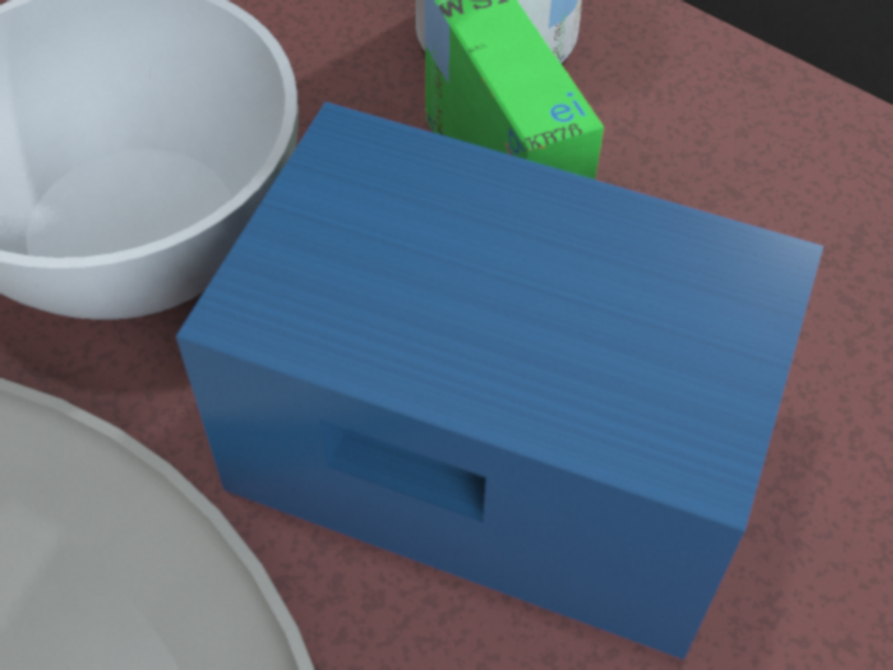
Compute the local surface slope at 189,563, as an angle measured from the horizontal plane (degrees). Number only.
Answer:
26
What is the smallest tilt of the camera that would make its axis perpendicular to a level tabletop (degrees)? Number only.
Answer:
35
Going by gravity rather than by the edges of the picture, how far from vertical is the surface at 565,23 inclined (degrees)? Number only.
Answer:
0
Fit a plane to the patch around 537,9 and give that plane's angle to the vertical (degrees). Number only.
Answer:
0
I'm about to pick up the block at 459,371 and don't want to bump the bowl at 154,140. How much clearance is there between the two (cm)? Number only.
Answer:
1.2
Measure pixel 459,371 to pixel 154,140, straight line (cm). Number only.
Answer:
16.7
